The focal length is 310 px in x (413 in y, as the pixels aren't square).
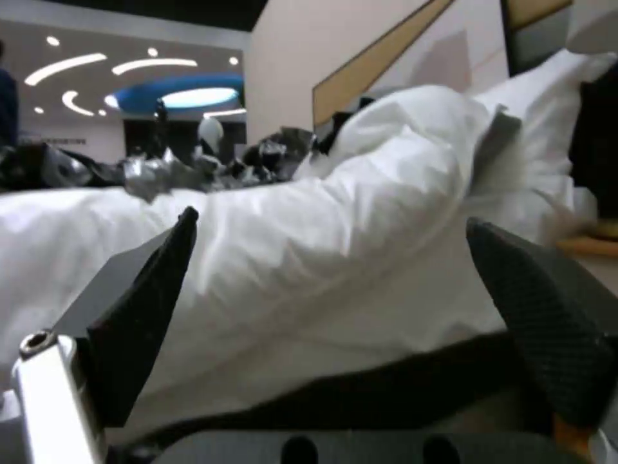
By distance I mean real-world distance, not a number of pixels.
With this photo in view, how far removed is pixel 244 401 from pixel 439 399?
398mm

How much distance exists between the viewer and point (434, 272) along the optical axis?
1.827 ft

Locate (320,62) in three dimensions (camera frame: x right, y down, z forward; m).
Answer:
(0.079, -0.894, 2.183)

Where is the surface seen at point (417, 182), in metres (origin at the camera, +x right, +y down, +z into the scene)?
(0.175, -0.061, 0.508)

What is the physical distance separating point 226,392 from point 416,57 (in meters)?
1.289

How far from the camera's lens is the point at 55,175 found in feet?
1.408

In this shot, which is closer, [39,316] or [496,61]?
[39,316]

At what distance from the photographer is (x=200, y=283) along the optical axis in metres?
0.361

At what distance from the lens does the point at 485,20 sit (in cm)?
102.2

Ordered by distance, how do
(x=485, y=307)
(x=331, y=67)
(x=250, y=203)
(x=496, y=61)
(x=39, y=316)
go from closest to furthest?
(x=39, y=316) < (x=250, y=203) < (x=485, y=307) < (x=496, y=61) < (x=331, y=67)

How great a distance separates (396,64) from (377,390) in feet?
4.043

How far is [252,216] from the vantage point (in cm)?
41.9

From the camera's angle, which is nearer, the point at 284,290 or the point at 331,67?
the point at 284,290

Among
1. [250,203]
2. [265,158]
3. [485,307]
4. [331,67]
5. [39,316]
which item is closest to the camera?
[39,316]

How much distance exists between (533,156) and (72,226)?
0.933 metres

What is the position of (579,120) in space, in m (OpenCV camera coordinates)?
(0.730, -0.228, 0.837)

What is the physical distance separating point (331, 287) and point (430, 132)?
0.340m

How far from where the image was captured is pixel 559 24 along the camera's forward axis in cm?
87.9

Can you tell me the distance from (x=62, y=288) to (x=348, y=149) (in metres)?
0.615

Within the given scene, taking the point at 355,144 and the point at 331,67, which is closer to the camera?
the point at 355,144

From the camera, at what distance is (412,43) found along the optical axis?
1.333m

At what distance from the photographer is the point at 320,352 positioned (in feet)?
1.495

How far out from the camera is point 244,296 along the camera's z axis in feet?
1.237
